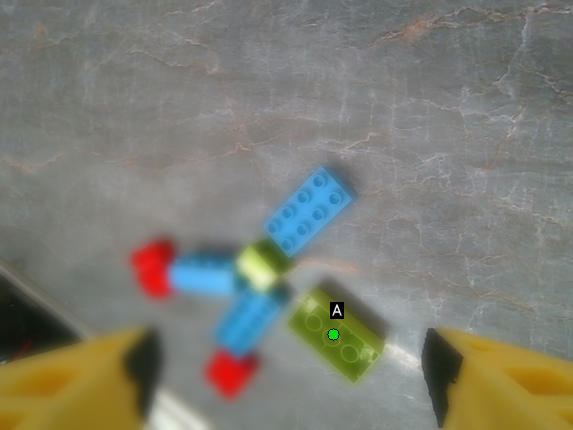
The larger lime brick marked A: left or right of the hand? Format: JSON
{"estimate": "right"}
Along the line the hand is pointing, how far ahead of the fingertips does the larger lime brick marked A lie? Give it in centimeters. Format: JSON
{"estimate_cm": 12.0}
